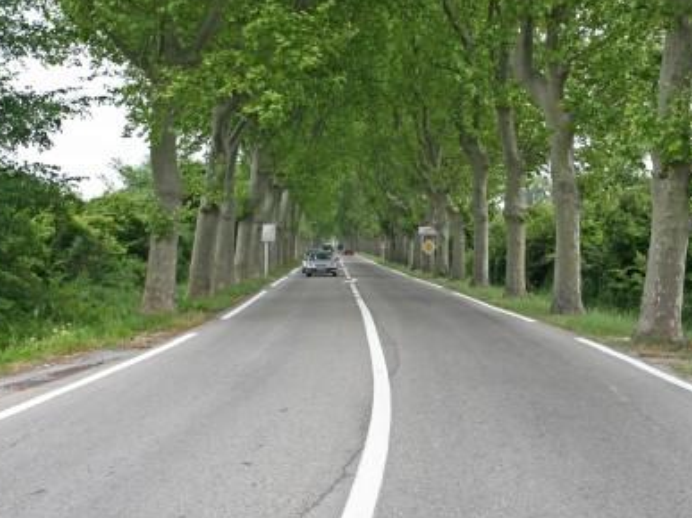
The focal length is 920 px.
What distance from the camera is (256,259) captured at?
1860 inches

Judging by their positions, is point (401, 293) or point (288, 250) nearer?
point (401, 293)

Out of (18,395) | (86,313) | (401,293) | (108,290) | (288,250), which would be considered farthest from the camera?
(288,250)

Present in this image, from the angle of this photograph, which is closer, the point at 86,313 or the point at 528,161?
the point at 86,313

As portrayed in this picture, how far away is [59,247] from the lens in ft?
88.3

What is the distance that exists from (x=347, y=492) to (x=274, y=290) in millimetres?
29809

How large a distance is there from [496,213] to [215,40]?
2754 cm

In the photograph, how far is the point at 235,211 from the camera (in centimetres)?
3352

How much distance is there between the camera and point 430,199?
160ft

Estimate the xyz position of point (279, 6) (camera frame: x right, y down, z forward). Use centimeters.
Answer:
(-132, -511, 1854)

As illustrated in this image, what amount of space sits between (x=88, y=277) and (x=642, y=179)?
16.1 m

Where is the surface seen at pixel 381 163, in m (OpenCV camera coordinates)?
(2.19, -5.79, 55.18)

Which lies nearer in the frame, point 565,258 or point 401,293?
point 565,258

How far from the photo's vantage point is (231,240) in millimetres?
32749

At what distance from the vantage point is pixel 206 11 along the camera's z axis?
21713mm

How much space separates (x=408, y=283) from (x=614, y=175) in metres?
16.6

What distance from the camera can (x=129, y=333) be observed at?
16.3m

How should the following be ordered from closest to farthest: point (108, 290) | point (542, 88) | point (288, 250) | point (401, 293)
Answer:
point (542, 88) → point (108, 290) → point (401, 293) → point (288, 250)

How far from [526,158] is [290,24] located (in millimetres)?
18304

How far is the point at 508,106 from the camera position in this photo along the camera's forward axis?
2600cm

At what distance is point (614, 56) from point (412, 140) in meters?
24.5

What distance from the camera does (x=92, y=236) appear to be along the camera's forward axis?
1093 inches

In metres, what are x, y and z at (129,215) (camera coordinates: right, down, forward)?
(-7.83, -1.63, 34.52)
